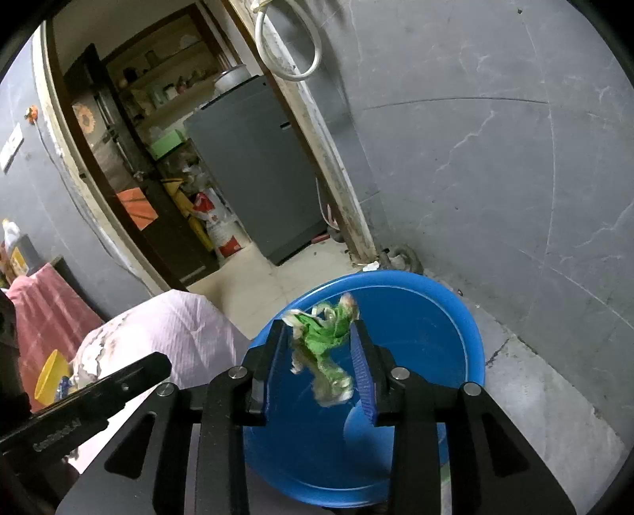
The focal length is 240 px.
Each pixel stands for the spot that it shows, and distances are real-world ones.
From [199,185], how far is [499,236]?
1619 mm

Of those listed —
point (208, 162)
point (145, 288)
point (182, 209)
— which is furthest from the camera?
point (182, 209)

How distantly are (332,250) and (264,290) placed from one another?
370mm

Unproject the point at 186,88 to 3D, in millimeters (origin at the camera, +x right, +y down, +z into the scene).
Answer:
(-970, -1334, 1297)

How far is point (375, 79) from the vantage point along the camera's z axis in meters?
0.44

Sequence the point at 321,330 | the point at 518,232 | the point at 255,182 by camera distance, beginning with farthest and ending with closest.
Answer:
the point at 255,182 > the point at 518,232 > the point at 321,330

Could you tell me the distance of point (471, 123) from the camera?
315 mm

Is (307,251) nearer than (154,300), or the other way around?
(154,300)

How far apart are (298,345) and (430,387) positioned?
68 mm

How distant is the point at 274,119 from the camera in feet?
3.02

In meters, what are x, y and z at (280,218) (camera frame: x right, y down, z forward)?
(-0.157, -0.217, 1.122)

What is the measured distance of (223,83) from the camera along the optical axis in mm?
874

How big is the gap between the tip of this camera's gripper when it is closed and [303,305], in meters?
0.19

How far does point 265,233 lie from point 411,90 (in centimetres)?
88.9

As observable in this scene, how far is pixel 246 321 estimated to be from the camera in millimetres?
1026

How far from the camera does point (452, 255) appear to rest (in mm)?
613

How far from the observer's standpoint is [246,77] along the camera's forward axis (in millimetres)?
886

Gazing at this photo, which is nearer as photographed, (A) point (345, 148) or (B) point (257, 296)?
(A) point (345, 148)

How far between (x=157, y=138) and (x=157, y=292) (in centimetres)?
142.3

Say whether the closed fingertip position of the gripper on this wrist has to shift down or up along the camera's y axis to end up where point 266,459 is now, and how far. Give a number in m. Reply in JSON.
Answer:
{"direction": "down", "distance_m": 0.155}

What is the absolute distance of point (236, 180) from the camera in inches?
37.84

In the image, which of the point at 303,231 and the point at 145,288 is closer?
the point at 145,288

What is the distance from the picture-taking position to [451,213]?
1.723ft

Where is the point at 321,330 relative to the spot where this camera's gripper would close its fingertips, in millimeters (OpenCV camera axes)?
(3, -3, -10)

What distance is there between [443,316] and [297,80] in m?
0.61

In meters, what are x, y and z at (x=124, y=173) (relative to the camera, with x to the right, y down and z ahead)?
(-1.153, -0.553, 1.068)

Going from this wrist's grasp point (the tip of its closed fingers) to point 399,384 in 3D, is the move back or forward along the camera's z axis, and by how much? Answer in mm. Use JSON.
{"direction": "back", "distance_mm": 57}
